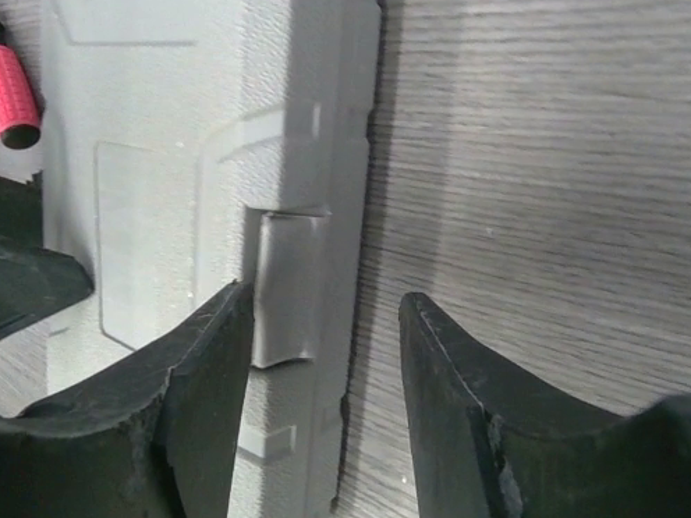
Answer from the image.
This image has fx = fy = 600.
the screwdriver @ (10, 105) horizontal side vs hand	Left
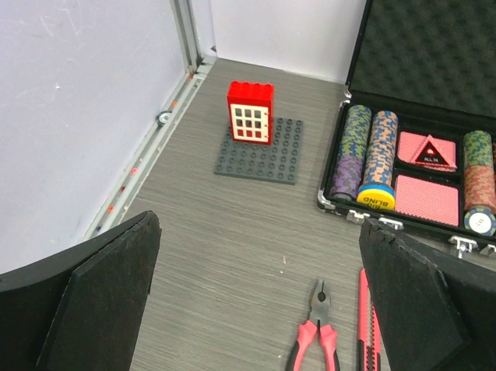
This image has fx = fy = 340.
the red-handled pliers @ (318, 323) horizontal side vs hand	Right
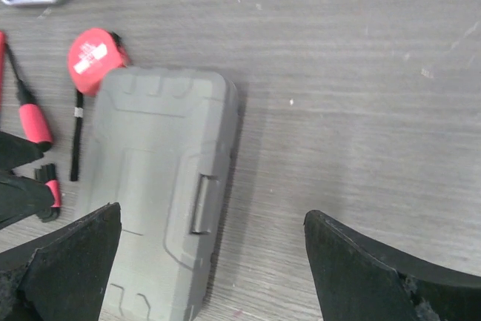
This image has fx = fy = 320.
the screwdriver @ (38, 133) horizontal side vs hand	Left
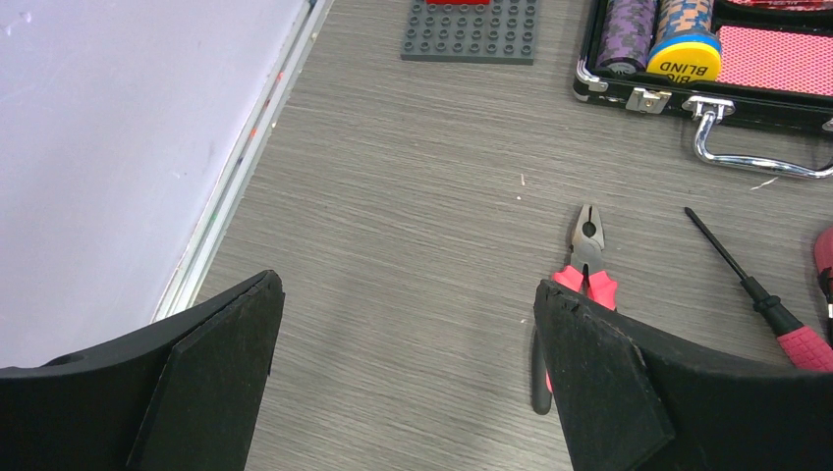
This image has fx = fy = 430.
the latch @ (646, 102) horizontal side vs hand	Right
